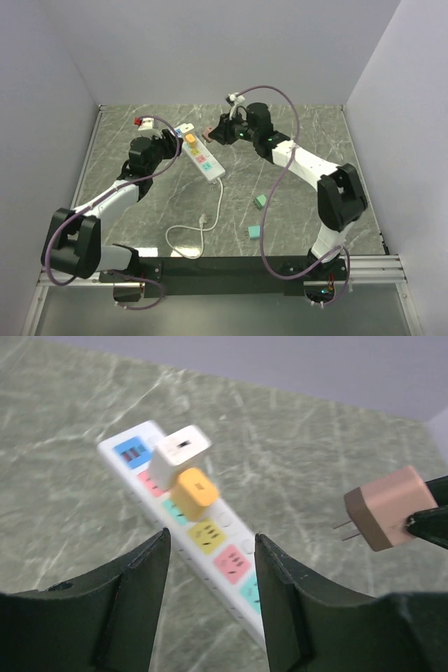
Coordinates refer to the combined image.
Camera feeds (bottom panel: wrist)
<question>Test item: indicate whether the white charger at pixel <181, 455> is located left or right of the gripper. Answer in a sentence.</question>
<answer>The side of the gripper that the white charger at pixel <181, 455> is on is the left.</answer>
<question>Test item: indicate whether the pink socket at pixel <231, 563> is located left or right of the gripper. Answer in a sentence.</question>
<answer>The side of the gripper that the pink socket at pixel <231, 563> is on is the right.</answer>
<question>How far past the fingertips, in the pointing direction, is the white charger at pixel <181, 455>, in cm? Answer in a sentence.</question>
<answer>Depth-wise, along the approach, the white charger at pixel <181, 455> lies in front of the fingers by 12.7 cm.</answer>
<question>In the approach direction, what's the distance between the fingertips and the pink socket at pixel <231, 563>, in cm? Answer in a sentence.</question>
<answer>The gripper's remaining advance to be level with the pink socket at pixel <231, 563> is 6.2 cm.</answer>
